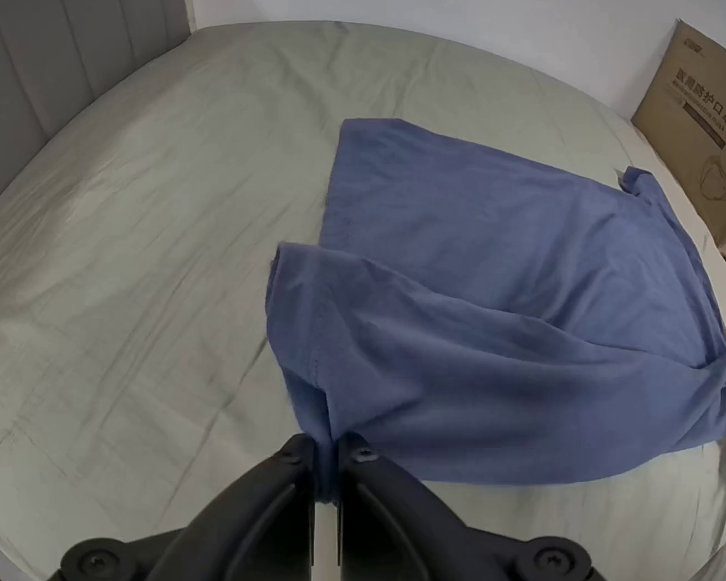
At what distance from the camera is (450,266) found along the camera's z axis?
23.8 centimetres

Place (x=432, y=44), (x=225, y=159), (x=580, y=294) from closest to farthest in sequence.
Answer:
(x=580, y=294) < (x=225, y=159) < (x=432, y=44)

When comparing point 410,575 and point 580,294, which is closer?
point 410,575

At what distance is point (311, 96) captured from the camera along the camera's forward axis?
0.374 meters

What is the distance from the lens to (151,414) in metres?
0.152

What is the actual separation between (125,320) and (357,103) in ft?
1.217

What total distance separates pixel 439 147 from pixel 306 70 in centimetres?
28.0

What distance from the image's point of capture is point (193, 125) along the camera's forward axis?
0.318 m

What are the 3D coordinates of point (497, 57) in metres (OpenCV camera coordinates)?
(0.402, -0.663, 0.698)

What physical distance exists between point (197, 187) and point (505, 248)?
0.936 feet

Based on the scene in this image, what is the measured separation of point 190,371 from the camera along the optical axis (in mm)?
171

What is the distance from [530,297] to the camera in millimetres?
228

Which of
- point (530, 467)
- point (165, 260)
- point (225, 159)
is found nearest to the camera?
point (530, 467)

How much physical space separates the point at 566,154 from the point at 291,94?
1.384 ft

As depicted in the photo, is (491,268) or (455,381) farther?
(491,268)

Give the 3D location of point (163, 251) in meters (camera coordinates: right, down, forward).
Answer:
(-0.158, -0.033, 0.216)

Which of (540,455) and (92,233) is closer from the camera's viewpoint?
(540,455)

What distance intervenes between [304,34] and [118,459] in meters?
0.836

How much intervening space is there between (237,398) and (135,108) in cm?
48.0

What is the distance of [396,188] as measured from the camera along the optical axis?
284 mm

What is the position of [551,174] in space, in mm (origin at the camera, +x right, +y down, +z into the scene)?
(243, -147, 343)

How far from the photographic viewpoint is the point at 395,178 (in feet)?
0.959

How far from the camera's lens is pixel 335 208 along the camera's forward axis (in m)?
0.260
